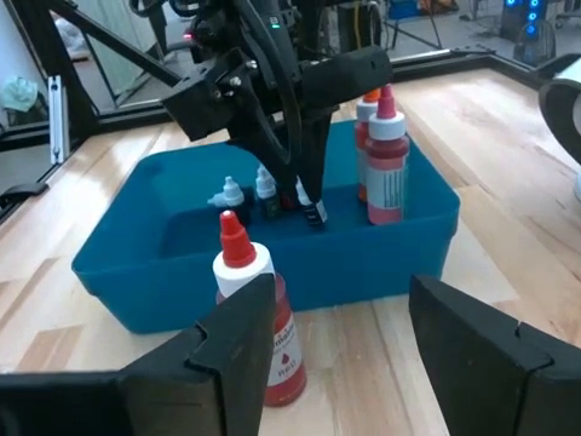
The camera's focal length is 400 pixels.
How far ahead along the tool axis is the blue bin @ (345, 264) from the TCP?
0.132m

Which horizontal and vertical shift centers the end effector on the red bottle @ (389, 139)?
right by 0.053m, up by 0.008m

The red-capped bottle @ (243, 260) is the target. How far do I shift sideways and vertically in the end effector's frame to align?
left by 0.038m, down by 0.023m

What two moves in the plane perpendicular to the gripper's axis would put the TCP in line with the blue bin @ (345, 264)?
right by 0.015m, down by 0.061m

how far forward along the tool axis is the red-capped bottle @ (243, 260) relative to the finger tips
0.062m

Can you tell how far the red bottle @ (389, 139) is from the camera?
0.298m

